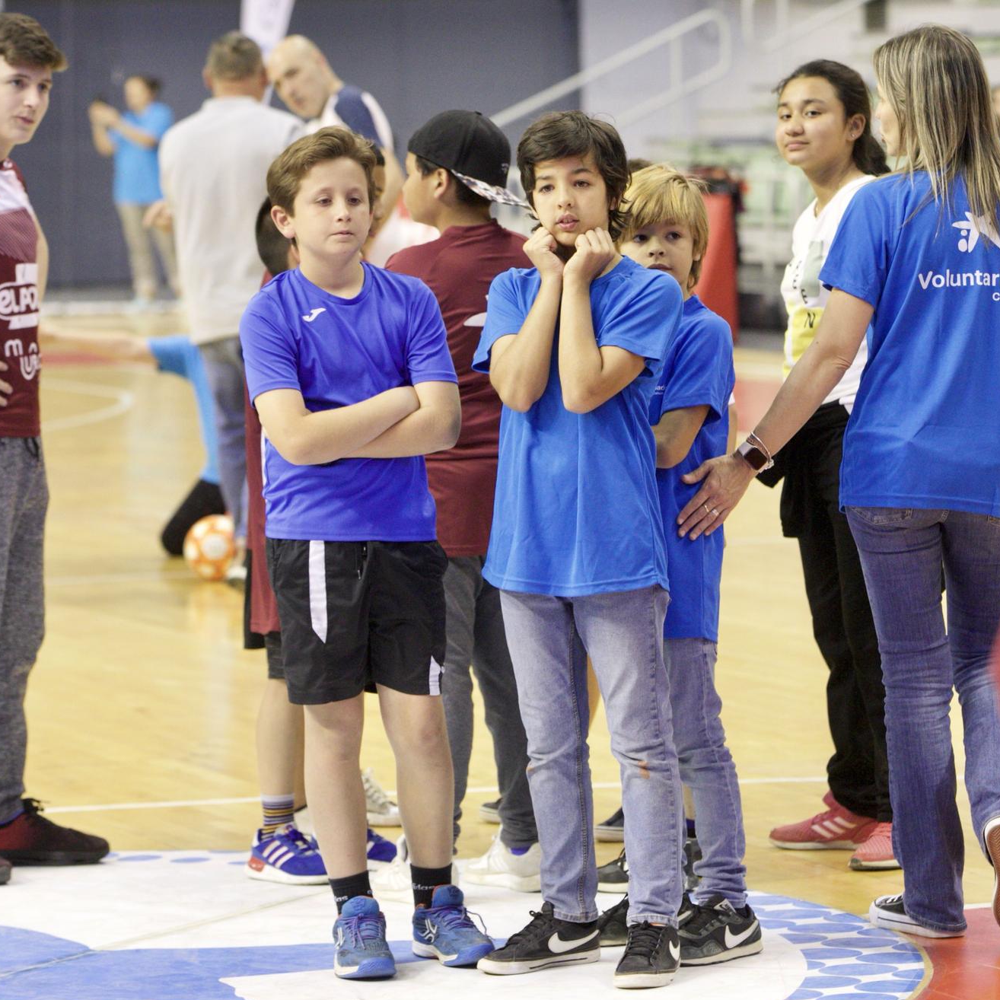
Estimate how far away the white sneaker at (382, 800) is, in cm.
907.8
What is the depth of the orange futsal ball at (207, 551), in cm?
1502.3
